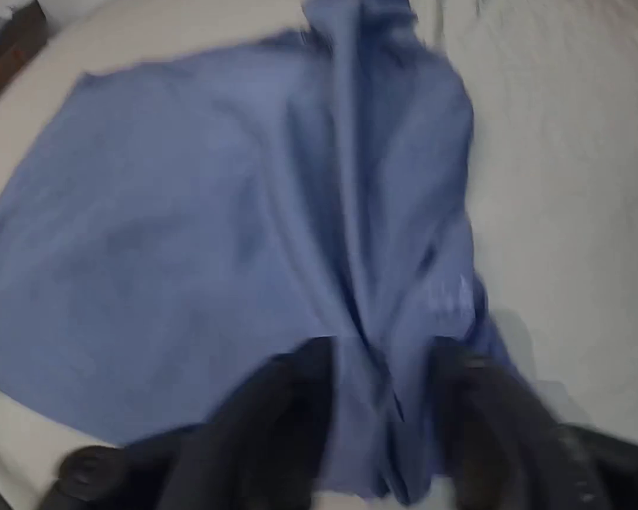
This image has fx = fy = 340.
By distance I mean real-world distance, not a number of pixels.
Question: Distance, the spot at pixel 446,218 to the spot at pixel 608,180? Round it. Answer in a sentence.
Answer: The distance separating the spot at pixel 446,218 and the spot at pixel 608,180 is roughly 13 centimeters.

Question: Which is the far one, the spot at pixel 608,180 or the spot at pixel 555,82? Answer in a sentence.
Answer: Of the two, the spot at pixel 608,180 and the spot at pixel 555,82, the farther is the spot at pixel 555,82.

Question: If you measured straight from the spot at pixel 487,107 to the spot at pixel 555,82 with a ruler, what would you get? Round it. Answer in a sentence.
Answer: Taking depth into account, the spot at pixel 487,107 and the spot at pixel 555,82 are 8 centimeters apart.

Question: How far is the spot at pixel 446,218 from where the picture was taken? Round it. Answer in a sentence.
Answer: In camera coordinates, the spot at pixel 446,218 has a depth of 18 centimeters.

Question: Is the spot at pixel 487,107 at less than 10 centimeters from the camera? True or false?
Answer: False.

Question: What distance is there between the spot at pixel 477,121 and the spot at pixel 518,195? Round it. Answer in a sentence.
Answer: The spot at pixel 477,121 and the spot at pixel 518,195 are 7 centimeters apart.

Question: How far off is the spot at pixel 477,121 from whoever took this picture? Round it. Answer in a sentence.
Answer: The range from the camera to the spot at pixel 477,121 is 22 centimeters.

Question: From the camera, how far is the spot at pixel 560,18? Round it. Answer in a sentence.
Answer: From the lens, the spot at pixel 560,18 is about 25 centimeters away.

